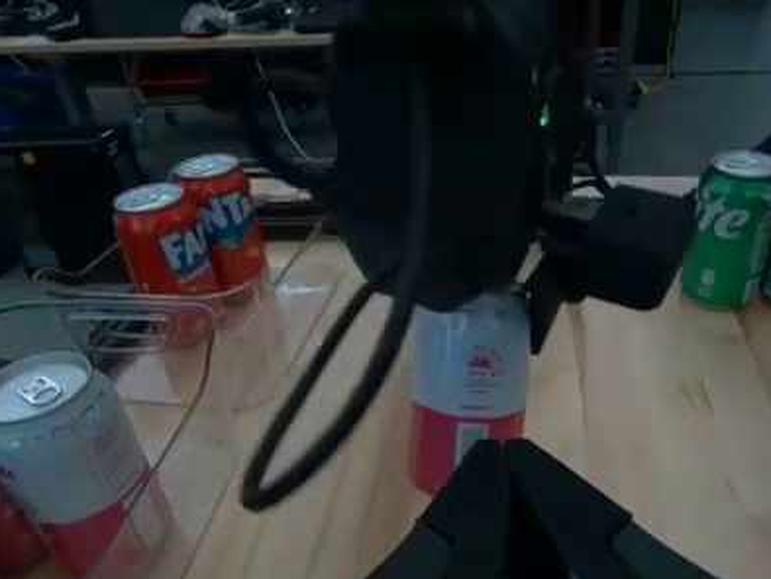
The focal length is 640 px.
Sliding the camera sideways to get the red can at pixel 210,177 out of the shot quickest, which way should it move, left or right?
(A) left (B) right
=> B
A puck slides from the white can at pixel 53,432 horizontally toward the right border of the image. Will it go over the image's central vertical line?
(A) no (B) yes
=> B
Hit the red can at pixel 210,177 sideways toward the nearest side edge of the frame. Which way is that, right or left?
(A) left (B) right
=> A
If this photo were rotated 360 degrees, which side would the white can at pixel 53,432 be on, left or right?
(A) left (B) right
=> A
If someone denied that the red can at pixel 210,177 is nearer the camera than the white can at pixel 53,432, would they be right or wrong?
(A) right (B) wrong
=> A
